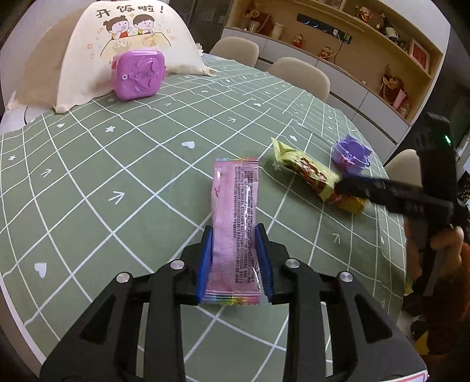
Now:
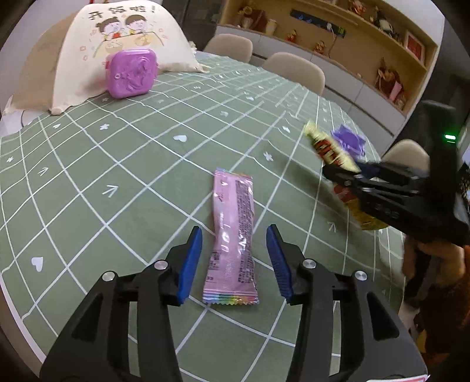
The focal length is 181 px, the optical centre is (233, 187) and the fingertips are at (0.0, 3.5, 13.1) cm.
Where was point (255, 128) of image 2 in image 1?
[263, 136]
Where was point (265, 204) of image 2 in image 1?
[273, 216]
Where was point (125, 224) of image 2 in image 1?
[132, 233]
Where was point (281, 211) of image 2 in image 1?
[289, 223]
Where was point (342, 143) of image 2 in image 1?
[347, 153]
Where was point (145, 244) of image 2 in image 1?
[151, 255]
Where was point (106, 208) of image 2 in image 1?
[112, 215]
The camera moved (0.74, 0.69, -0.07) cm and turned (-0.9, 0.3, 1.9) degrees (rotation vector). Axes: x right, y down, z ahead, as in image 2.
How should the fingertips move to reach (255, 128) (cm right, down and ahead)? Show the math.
Match in image 1: (263, 136)
Lens distortion: small
Corrected for the turn = (263, 136) rotated by (0.9, -0.3, -1.9) degrees = (260, 132)
Disparity in x = 260 - 255 = 5 px, too small to triangulate
Depth by eye ≈ 25.6 cm
Right of the camera ≈ 3.3 cm
Down from the camera ≈ -8.8 cm
Offset = (right, down, depth) - fingertips = (3.3, -8.8, 25.6) - (0.0, 3.5, 13.1) = (3.3, -12.3, 12.5) cm
Would closing now pinch that exact spot? no
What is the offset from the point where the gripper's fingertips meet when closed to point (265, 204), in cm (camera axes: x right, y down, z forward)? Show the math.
Match in image 1: (273, 216)
Lens distortion: small
Corrected for the turn = (273, 216) rotated by (0.9, -0.3, -1.9) degrees = (273, 212)
Disparity in x = 273 - 265 = 8 px, too small to triangulate
Depth by eye ≈ 16.7 cm
Right of the camera = (x - centre x) * depth / focal length = (265 - 233) * 16.7 / 181 = 3.0 cm
Down from the camera = (y - centre y) * depth / focal length = (204 - 187) * 16.7 / 181 = 1.6 cm
Offset = (right, down, depth) - fingertips = (3.0, 1.6, 16.7) - (0.0, 3.5, 13.1) = (3.0, -1.9, 3.6) cm
Would closing now pinch that exact spot? no
